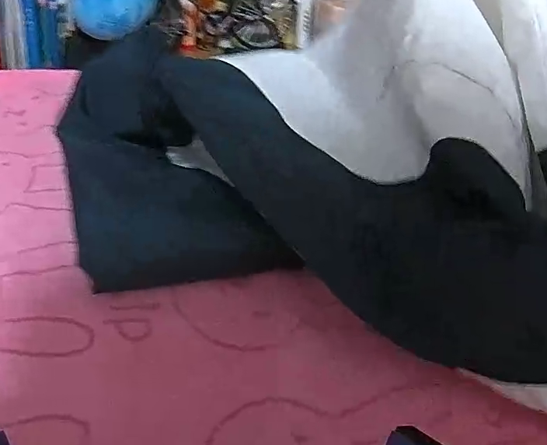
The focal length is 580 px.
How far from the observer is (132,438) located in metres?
0.182

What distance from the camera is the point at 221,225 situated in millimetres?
242

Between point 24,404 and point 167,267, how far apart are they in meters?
0.082

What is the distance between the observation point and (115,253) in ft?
0.760

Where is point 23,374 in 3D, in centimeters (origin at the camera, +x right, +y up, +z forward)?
(-9.3, -5.6, 19.7)

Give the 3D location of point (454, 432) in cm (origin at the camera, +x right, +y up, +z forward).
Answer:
(6.9, -7.5, 19.8)

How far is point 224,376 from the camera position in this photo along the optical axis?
0.209m

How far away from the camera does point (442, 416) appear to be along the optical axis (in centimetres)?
20.3

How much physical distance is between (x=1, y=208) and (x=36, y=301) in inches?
3.12

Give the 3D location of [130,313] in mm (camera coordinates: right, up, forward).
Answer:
(-58, -37, 230)

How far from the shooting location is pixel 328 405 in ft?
0.665

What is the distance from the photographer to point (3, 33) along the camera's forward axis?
432 mm

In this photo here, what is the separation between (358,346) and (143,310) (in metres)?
0.089

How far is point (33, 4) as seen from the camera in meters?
0.431

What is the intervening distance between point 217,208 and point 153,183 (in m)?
0.029

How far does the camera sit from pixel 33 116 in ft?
1.234

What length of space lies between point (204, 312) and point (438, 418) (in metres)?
0.103

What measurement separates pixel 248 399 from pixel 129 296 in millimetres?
71
